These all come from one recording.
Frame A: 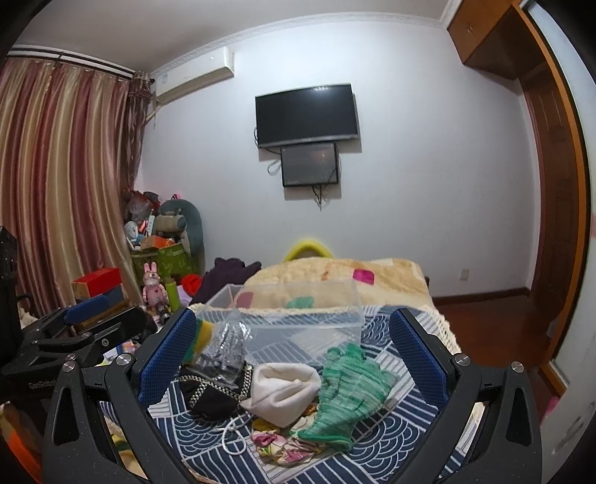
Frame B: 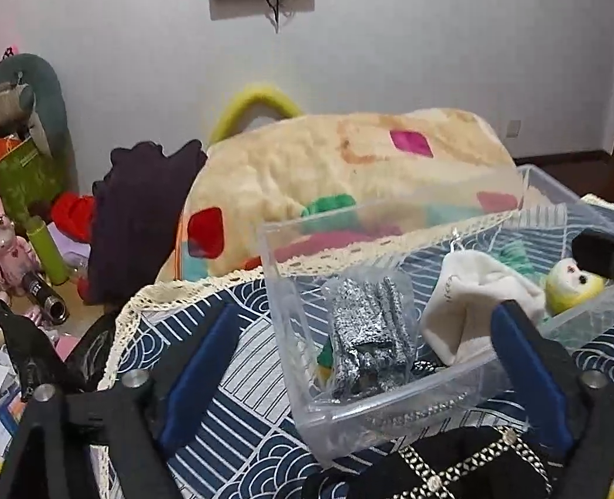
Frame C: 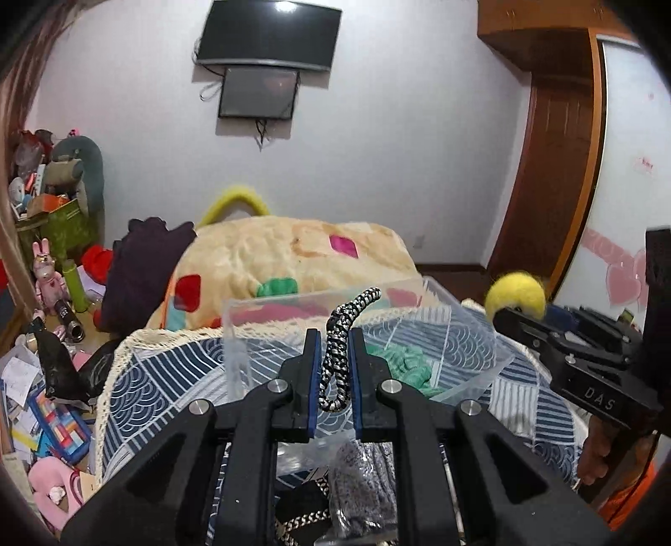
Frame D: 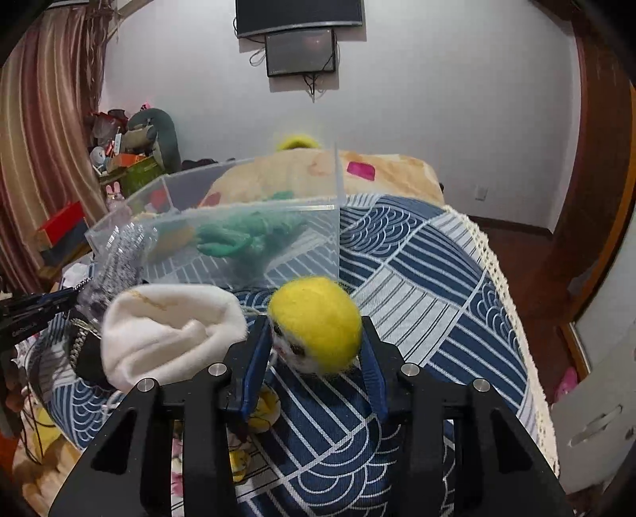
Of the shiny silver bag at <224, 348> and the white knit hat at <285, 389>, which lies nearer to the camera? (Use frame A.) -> the white knit hat
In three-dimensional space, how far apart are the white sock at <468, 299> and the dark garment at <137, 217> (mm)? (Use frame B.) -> ~616 millimeters
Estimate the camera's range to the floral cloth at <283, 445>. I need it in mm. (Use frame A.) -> ~155 millimeters
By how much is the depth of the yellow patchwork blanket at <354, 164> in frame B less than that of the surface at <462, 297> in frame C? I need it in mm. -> 1169 millimeters
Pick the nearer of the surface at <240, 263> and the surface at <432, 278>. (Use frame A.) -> the surface at <240, 263>
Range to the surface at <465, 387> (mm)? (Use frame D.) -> ~65 millimeters
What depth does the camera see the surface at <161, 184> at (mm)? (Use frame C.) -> ~1165 millimeters
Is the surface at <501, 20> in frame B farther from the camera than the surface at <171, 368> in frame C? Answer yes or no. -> yes
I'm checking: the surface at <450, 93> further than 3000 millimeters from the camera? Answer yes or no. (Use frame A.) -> no
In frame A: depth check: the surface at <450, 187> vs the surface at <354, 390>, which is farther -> the surface at <450, 187>
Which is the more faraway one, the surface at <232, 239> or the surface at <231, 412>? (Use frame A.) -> the surface at <232, 239>
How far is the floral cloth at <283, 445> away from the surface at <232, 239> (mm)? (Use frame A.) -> ~1782 millimeters
